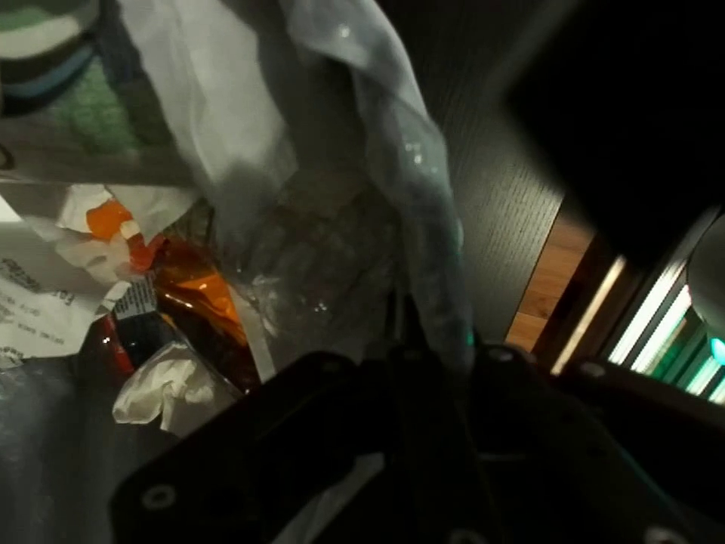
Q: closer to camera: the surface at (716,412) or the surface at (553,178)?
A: surface at (716,412)
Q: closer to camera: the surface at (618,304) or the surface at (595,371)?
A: surface at (595,371)
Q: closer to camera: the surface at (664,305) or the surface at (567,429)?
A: surface at (567,429)
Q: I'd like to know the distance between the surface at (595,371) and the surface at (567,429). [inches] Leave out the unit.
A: 1.2
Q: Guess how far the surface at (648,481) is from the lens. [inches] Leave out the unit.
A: 3.3
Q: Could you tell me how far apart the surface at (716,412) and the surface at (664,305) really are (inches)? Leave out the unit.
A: 18.2
